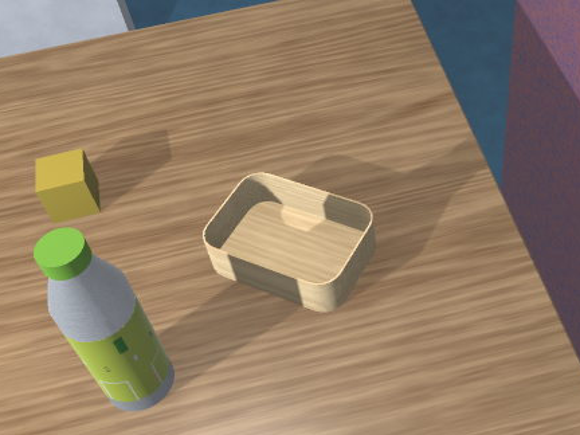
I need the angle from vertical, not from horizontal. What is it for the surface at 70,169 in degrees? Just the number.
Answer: 90
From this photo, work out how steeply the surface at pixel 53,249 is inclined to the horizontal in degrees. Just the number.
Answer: 0
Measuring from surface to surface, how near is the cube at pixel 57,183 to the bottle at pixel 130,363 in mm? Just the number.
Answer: 158
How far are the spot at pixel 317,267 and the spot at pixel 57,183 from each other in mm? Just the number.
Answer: 235
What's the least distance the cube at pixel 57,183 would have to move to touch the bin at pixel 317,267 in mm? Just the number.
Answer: 123
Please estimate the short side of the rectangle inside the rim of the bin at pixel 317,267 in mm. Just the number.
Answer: 84
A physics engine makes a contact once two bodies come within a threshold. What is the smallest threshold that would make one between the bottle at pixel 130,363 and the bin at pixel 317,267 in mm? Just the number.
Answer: 81
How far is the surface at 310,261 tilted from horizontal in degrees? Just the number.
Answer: 0
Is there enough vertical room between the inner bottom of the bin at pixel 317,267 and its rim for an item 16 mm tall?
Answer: yes
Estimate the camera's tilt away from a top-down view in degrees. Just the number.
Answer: 42
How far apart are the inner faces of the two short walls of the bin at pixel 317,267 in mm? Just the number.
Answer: 119
